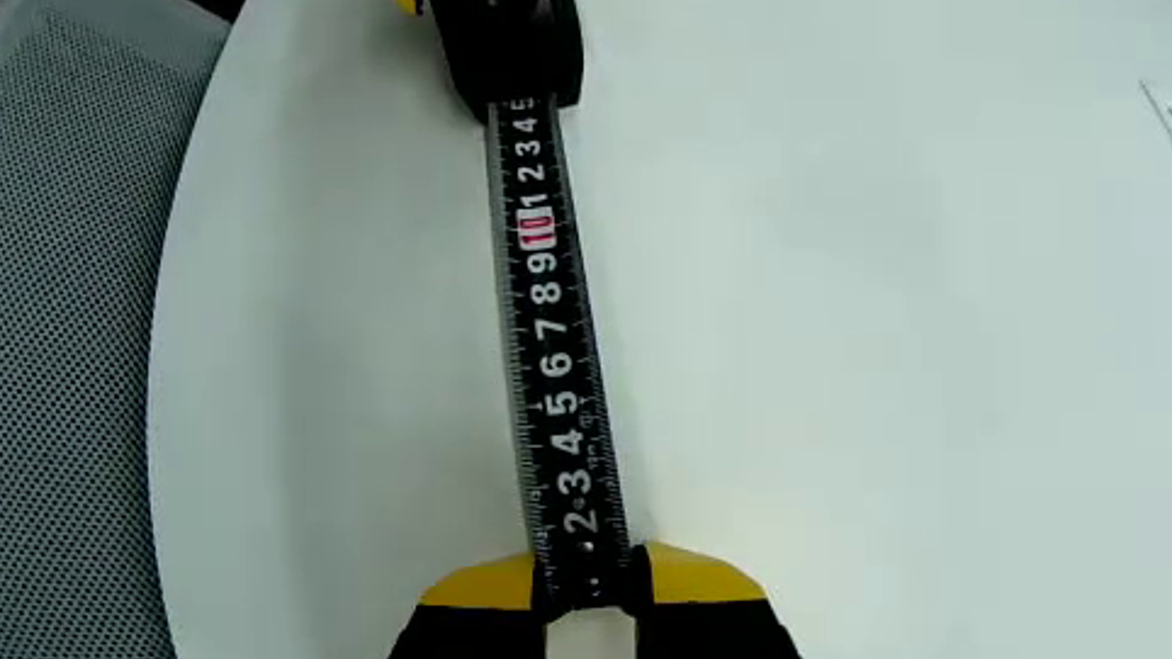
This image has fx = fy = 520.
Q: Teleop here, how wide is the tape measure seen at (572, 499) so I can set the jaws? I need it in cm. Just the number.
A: 2.2
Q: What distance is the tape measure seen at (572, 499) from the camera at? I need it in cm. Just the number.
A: 11.6
